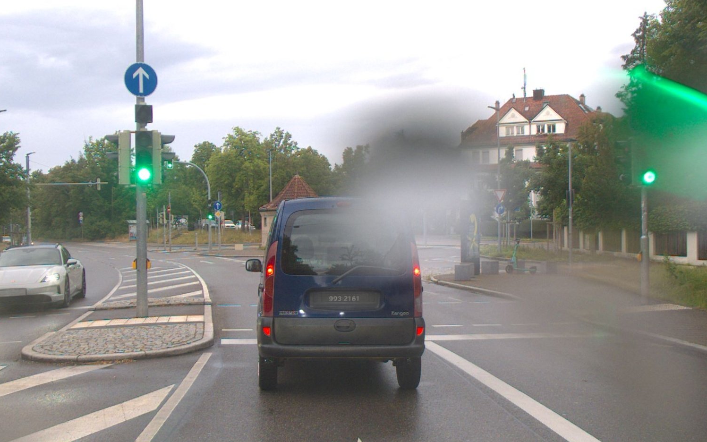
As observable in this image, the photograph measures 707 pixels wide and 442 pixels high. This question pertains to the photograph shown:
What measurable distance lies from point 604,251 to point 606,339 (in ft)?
119

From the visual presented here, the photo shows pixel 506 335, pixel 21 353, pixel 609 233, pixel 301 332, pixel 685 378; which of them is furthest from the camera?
pixel 609 233

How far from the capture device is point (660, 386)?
775 cm

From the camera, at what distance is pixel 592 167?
44.7 m

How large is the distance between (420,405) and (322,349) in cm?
101

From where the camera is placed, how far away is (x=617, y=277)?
19.0 m

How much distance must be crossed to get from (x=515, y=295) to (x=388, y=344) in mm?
11381

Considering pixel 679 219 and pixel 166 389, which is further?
pixel 679 219

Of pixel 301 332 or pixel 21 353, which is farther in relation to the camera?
pixel 21 353

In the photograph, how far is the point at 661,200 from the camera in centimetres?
3889

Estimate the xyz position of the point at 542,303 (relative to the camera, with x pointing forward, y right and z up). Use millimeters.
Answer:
(16466, 4064, -1688)

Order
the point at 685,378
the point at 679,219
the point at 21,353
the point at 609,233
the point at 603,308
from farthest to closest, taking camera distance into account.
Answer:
the point at 609,233, the point at 679,219, the point at 603,308, the point at 21,353, the point at 685,378

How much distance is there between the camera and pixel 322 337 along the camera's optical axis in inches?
273

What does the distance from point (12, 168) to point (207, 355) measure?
32917 millimetres

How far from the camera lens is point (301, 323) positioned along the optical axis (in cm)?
694

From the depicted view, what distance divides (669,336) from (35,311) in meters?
12.5

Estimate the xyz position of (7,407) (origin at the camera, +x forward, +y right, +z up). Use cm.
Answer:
(695, -319, -164)

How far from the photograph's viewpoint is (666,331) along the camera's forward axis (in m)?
11.2

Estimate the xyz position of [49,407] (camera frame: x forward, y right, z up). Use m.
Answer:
(6.88, -2.77, -1.62)

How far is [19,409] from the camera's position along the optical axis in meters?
6.87

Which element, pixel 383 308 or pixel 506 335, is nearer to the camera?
pixel 383 308

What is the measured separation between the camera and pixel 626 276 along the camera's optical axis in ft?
64.2

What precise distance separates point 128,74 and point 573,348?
28.4 feet
